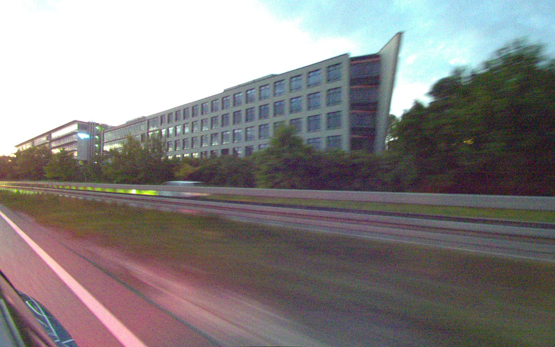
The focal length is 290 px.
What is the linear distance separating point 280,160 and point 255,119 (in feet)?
74.8

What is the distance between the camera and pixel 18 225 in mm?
9509

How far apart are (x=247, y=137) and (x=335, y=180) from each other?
88.5ft

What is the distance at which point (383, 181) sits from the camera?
27.8 m

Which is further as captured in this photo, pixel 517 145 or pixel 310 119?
pixel 310 119

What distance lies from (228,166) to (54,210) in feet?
85.2

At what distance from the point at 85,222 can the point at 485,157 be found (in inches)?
913

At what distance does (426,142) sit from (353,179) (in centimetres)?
756

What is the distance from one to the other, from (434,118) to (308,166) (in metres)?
12.8

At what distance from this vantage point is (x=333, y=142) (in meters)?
42.3

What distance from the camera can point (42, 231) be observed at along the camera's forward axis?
27.8 ft

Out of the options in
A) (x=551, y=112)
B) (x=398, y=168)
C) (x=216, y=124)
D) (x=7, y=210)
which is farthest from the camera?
(x=216, y=124)

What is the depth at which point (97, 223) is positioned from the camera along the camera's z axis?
9031mm

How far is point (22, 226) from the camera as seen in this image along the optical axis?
9.42 m

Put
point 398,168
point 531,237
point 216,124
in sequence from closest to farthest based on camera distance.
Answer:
point 531,237
point 398,168
point 216,124

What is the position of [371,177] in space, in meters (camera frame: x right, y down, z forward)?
(10.04, 0.48, 29.63)

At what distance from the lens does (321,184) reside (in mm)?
31304

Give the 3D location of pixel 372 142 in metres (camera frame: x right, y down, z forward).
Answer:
(14.32, -4.24, 41.59)

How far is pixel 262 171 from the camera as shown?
3397 cm

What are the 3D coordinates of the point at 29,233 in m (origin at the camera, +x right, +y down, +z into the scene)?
(-6.87, 1.66, 8.12)

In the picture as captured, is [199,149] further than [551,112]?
Yes

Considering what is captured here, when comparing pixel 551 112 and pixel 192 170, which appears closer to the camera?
pixel 551 112

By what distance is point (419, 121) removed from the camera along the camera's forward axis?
26.1 meters
